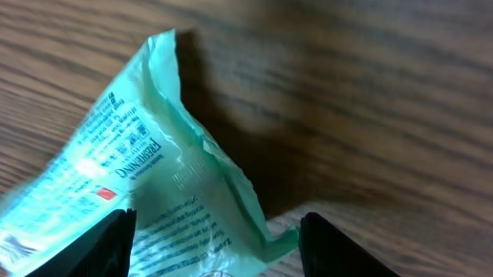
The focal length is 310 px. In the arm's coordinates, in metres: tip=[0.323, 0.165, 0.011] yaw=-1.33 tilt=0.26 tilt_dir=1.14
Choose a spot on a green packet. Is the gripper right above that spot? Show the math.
Green packet: pixel (139, 178)
Where the gripper would land: (217, 226)
Gap right in the picture ≈ -0.026 m
Gap up in the picture ≈ 0.013 m
Picture right, in the arm's axes = (cos(yaw), sin(yaw)) = (cos(-1.33), sin(-1.33)) = (0.238, -0.971)
Picture up, in the arm's axes = (-sin(yaw), cos(yaw)) = (0.971, 0.238)
Move = gap right · picture right + gap up · picture up = -0.026 · (0.238, -0.971) + 0.013 · (0.971, 0.238) = (0.006, 0.028) m
Goal = tip + move = (0.323, 0.165) + (0.006, 0.028) = (0.329, 0.193) m
Distance to move = √(0.006² + 0.028²) = 0.029 m
Lined up (within 0.02 m)? 0.029 ≥ 0.02, so no
